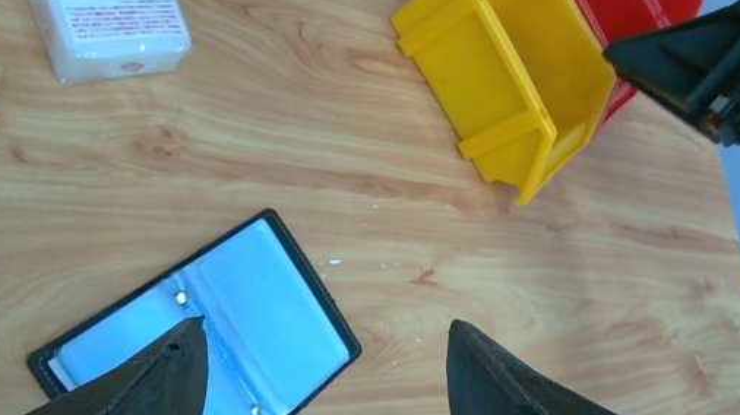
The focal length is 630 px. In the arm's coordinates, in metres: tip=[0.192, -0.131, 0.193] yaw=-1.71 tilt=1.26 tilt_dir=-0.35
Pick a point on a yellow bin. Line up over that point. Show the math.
Yellow bin: at (495, 32)
Going straight down, the gripper lands at: (109, 394)
Error right in the image ≈ 0.199 m
Error up in the image ≈ 0.238 m
Image right, in the arm's axes = (cos(yaw), sin(yaw)) = (cos(-1.71), sin(-1.71)) = (-0.139, -0.990)
Image up, in the arm's axes = (-sin(yaw), cos(yaw)) = (0.990, -0.139)
Move = error right * image right + error up * image up = 0.199 * (-0.139, -0.990) + 0.238 * (0.990, -0.139) = (0.208, -0.230) m
New position = tip + move = (0.192, -0.131) + (0.208, -0.230) = (0.400, -0.361) m
Distance to move = sqrt(0.208^2 + (-0.230)^2) = 0.310 m
Lined up already (within 0.02 m)? 0.310 >= 0.02, so no
